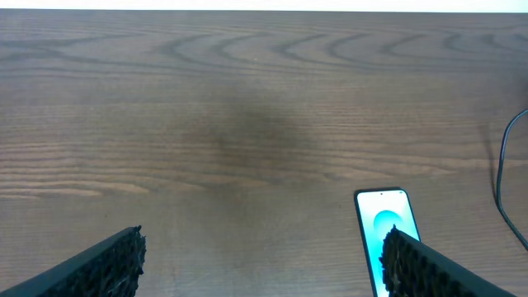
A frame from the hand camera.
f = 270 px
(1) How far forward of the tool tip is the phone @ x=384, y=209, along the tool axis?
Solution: The fingertips would draw even with the phone @ x=384, y=209 after a forward move of 218 mm.
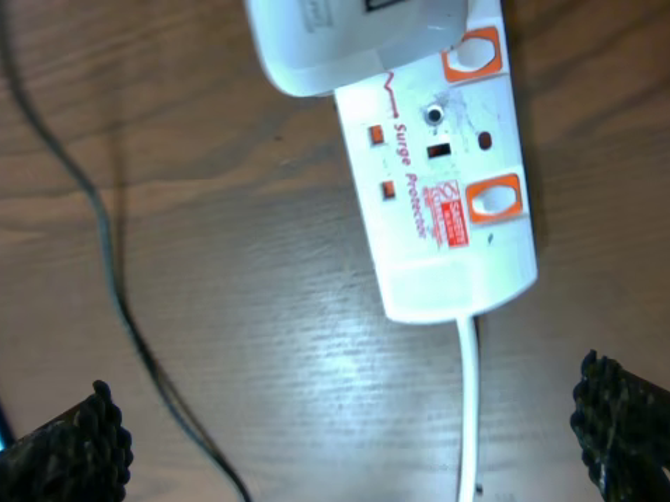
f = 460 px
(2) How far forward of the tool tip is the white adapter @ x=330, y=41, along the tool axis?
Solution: The fingertips would draw even with the white adapter @ x=330, y=41 after a forward move of 81 mm.
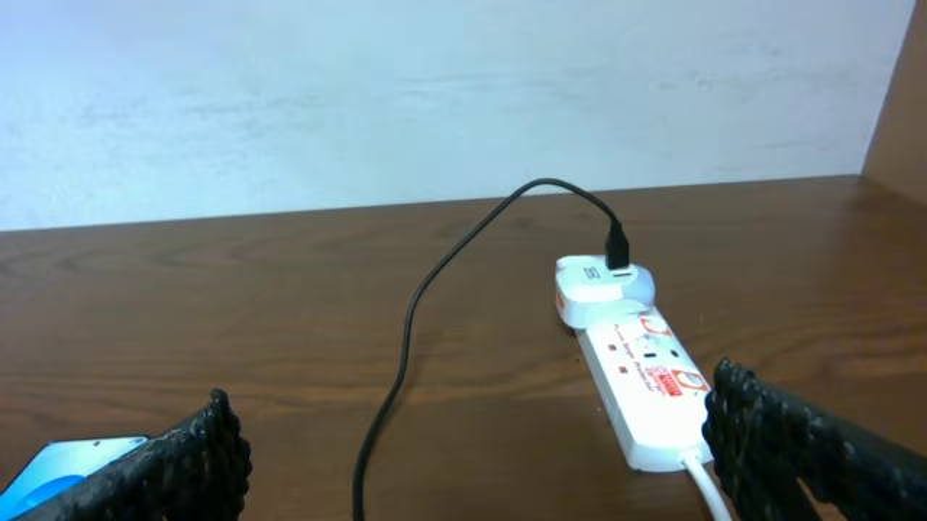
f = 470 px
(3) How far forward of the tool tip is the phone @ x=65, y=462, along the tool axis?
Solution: The fingertips would draw even with the phone @ x=65, y=462 after a forward move of 140 mm.
